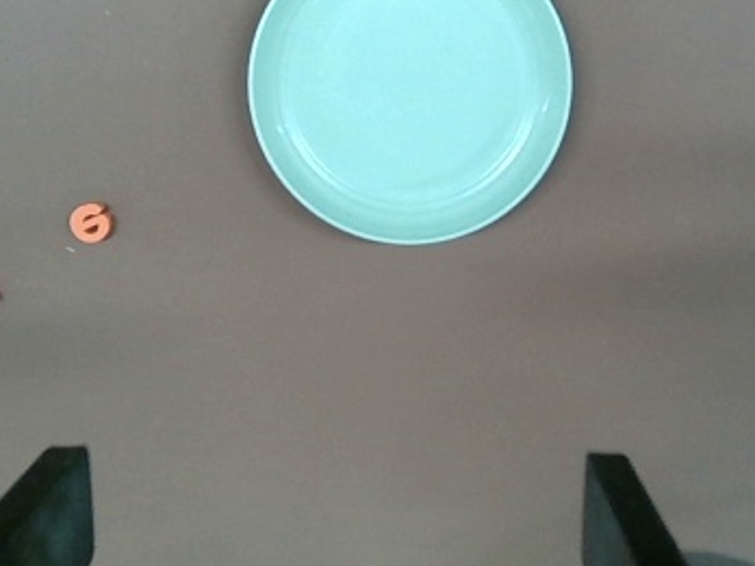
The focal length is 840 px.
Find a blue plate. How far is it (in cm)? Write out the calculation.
Location: (411, 74)
Opposite edges: (249, 68), (569, 97)
Size in pixels = √((569 − 249)² + (97 − 68)²) = 321 px
Real size ≈ 19.7 cm
Depth = focal length × real size / size in pixels = 840 × 19.7 / 321 = 51.6 cm
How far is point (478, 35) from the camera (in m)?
0.53
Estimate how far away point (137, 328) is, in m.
0.57
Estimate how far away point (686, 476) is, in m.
0.59
